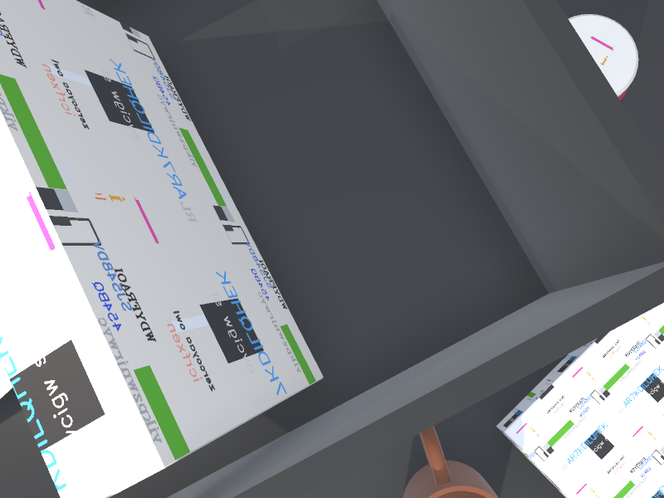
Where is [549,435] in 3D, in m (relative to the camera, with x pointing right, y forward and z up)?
(0.148, 0.443, -0.127)

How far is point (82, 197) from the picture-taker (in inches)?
13.06

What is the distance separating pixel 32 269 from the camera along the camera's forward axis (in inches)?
12.03

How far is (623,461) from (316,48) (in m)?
0.38

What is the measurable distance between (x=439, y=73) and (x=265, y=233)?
176 millimetres

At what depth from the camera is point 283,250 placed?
19.82 inches

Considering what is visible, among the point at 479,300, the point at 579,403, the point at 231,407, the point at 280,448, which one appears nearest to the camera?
the point at 231,407

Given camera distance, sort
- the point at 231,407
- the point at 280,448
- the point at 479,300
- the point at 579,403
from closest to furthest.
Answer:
the point at 231,407 < the point at 280,448 < the point at 579,403 < the point at 479,300

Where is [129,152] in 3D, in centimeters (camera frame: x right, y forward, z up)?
(-12.3, 39.7, 5.9)

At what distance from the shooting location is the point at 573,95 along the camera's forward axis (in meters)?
0.29

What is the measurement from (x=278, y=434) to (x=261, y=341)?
103 mm

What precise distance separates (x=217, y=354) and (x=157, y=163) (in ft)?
0.45

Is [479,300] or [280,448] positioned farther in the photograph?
[479,300]

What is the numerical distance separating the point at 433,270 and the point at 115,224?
244mm

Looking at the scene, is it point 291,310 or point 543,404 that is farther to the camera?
point 291,310

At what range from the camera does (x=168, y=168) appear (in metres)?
0.43

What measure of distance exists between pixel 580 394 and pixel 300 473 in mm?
254

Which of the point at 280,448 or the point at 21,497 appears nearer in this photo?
the point at 280,448

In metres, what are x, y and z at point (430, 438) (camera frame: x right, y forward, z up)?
(0.062, 0.413, -0.120)

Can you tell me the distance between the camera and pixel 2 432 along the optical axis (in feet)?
1.64

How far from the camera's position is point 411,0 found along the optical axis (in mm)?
442

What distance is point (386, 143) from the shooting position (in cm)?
51.0

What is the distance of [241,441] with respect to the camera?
1.593 feet
